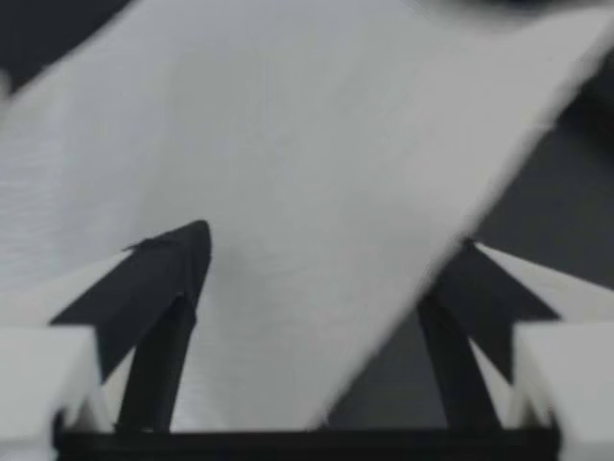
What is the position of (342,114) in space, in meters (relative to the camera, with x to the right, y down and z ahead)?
(0.013, -0.044, 0.214)

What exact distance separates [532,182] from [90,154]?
0.532 feet

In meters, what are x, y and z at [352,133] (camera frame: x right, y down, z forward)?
(0.017, -0.037, 0.213)

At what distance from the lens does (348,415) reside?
0.653ft

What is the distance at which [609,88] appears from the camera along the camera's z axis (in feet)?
0.805

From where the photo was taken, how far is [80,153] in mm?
187

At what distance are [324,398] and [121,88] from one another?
118 mm

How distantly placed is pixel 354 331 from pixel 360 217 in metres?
0.039

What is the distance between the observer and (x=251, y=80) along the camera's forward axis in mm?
208

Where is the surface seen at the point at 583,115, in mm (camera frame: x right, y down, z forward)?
(115, -51, 250)

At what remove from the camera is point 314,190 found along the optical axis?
207 millimetres

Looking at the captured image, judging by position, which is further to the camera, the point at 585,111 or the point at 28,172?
the point at 585,111

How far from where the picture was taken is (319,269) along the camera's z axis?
0.666ft

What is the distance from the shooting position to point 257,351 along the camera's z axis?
0.194 m

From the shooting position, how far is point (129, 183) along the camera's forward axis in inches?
7.48

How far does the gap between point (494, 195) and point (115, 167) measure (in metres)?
0.138

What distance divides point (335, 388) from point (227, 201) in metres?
0.070

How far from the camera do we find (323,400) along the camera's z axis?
0.197 metres
